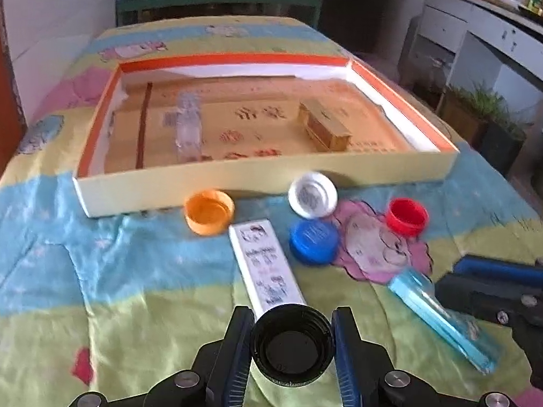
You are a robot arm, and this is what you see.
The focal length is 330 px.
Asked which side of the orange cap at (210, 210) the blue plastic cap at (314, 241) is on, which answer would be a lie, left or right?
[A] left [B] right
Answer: [A] left
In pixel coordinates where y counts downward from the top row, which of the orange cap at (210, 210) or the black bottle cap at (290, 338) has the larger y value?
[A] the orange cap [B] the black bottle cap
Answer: [B] the black bottle cap
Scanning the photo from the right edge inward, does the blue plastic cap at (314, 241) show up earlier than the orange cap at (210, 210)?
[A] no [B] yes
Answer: [B] yes
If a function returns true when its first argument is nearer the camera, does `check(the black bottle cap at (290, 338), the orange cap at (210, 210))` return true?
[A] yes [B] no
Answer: [A] yes
